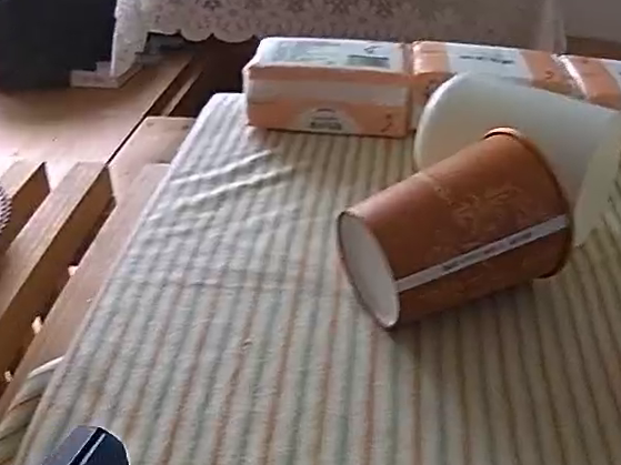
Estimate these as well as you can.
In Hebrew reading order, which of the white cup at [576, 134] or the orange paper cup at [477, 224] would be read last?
The orange paper cup.
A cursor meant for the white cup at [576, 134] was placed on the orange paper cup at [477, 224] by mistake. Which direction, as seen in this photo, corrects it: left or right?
Right.
